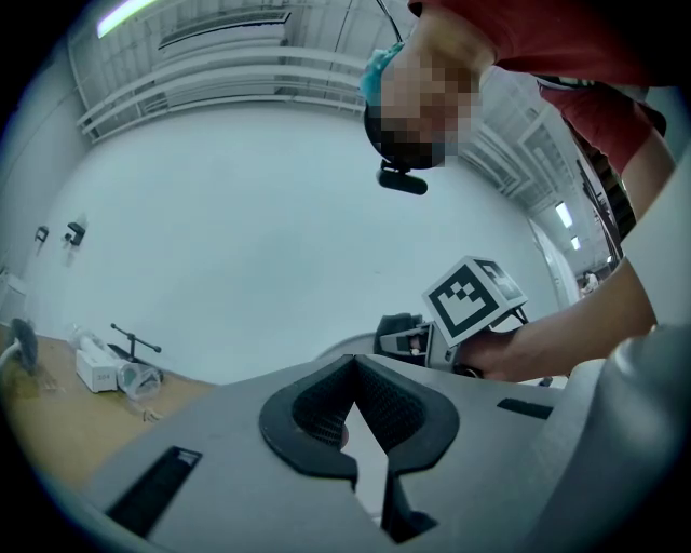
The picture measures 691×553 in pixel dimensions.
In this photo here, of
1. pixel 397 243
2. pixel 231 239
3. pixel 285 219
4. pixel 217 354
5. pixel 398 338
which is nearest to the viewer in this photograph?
pixel 398 338

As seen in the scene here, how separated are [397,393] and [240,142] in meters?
1.264

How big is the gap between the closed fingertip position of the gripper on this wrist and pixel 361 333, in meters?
0.409

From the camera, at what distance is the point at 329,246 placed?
58.4 cm

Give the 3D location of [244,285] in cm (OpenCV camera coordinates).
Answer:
(-32.3, 3.2, 45.2)

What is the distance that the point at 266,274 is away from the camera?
0.484m

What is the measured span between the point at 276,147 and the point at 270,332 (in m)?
0.969

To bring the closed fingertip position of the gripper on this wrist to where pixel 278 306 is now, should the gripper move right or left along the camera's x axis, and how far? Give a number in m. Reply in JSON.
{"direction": "left", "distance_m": 0.221}

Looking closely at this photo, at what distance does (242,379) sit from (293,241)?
463mm

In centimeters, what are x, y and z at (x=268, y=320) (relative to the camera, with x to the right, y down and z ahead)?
(-23.6, 13.1, 43.7)

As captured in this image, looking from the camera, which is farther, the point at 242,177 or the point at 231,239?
the point at 242,177

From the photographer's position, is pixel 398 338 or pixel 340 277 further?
pixel 340 277

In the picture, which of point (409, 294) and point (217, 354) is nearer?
point (217, 354)

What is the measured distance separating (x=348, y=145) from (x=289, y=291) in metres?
1.034

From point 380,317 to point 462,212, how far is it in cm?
103.9

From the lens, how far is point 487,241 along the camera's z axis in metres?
0.963

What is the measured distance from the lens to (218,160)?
2.011ft

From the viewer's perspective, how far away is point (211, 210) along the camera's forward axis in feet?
1.668

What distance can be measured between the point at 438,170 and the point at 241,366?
1.785 metres

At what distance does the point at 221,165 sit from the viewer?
1.981 feet

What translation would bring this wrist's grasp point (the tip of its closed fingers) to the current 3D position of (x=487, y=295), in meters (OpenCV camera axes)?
(0.110, -0.036, 0.004)

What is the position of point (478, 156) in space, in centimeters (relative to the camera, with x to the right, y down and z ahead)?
(168.4, -155.5, 149.2)

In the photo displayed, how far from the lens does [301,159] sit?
29.38 inches

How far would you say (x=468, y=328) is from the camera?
0.121m

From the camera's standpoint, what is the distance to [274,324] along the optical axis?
43.8 cm

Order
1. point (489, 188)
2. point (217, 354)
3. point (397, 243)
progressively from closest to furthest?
point (217, 354), point (397, 243), point (489, 188)

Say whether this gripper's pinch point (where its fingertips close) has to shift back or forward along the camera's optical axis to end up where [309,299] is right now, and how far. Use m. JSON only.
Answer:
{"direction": "forward", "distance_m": 0.384}
